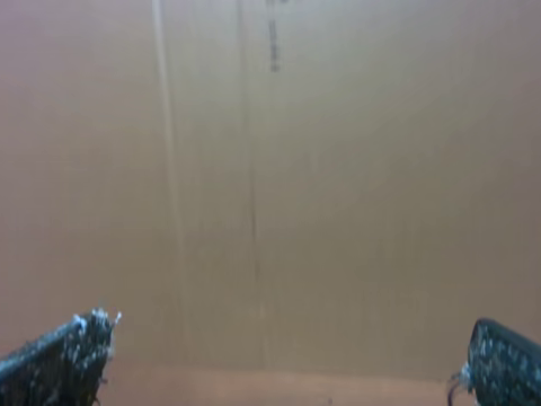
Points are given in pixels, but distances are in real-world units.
Going straight from point x=446, y=165 to point x=254, y=102 covers 30.3 cm.
Going straight from point x=133, y=60 to point x=156, y=378 covers 54.6 cm.
Going straight from point x=520, y=253 to point x=289, y=296 covers 36.0 cm.
The picture puts point x=446, y=165 at a depth of 51.3 cm.
In this image, the depth of point x=289, y=296 is roughly 61.9 cm.
